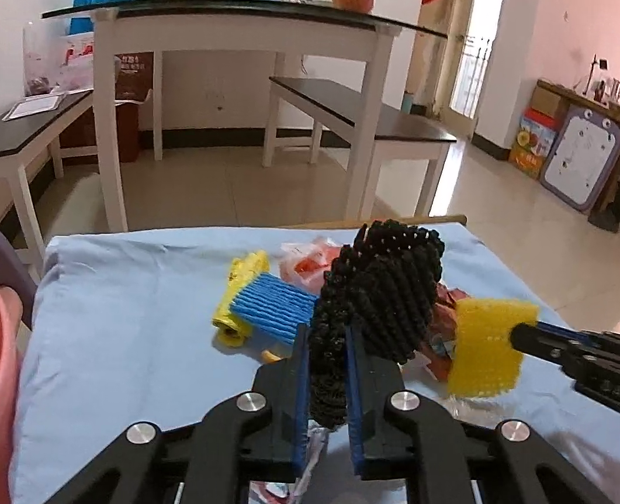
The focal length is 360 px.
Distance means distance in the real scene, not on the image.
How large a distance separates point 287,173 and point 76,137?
3.596 feet

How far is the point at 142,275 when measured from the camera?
303mm

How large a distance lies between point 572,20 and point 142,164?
325.4 centimetres

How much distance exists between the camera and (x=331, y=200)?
5.108ft

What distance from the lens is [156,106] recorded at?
60.15 inches

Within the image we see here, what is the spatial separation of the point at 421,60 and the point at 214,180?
8.486ft

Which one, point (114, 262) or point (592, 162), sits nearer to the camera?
point (114, 262)

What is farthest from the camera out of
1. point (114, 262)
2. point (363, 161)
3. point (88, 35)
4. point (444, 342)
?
point (88, 35)

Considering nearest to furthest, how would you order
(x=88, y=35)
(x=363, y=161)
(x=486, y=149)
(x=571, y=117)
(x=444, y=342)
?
(x=444, y=342) → (x=363, y=161) → (x=88, y=35) → (x=571, y=117) → (x=486, y=149)

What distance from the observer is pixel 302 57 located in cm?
165.8

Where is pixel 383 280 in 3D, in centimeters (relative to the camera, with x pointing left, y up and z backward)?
(-2.6, -1.0, -12.6)

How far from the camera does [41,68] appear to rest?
41.27 inches

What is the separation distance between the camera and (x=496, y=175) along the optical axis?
89.64 inches

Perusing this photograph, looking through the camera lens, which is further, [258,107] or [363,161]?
[258,107]

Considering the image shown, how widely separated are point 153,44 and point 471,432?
0.751 meters

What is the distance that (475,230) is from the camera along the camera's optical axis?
5.177ft

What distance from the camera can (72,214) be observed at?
121.2 cm

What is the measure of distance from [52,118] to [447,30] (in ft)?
11.136

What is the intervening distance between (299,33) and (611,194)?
8.010 ft

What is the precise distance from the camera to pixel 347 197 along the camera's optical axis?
922mm

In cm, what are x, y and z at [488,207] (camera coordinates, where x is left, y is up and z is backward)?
(-98.5, 24.2, -180.6)

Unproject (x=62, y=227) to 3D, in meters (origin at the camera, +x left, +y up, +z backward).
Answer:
(0.943, 0.083, -1.135)
